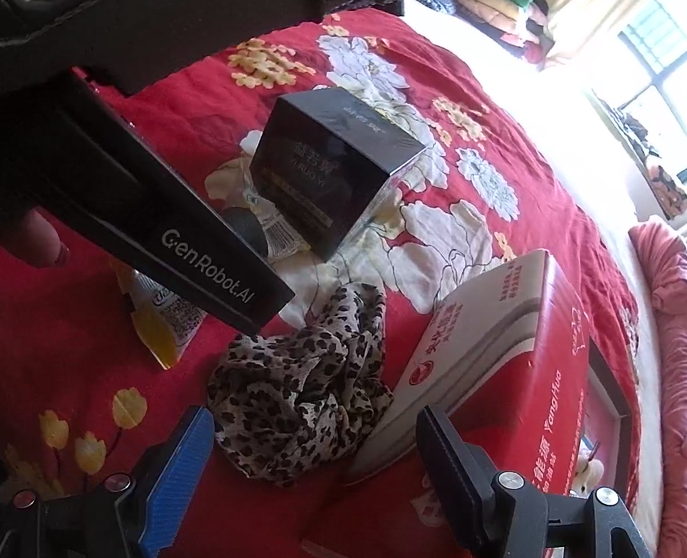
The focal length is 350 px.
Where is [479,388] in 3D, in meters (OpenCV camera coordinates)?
(0.054, 0.041, 0.126)

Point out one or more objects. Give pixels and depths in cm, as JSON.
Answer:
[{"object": "packet", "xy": [165, 320], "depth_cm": 13.5}, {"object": "open red box", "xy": [604, 430], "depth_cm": 29.1}, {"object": "leopard-print cloth", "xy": [301, 394], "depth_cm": 14.5}, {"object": "red-and-white carton", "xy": [496, 373], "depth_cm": 12.7}]

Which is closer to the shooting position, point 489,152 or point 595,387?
point 595,387

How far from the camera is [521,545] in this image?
0.159ft

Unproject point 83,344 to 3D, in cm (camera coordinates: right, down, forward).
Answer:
(-11.2, 2.5, 12.0)

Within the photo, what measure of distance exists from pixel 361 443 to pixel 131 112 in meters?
0.248

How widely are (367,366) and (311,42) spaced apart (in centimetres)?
38.6

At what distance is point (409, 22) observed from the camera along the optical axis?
654 mm

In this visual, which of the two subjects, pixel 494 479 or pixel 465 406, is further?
pixel 465 406

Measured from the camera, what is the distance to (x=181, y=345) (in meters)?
0.137

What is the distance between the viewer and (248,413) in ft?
0.441

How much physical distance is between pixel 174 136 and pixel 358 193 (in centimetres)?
12.7

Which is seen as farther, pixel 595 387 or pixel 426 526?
pixel 595 387

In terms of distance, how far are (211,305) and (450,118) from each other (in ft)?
1.462

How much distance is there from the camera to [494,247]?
0.986 feet

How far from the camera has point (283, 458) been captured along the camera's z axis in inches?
4.70

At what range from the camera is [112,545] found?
0.043 m

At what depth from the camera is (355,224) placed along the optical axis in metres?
0.195
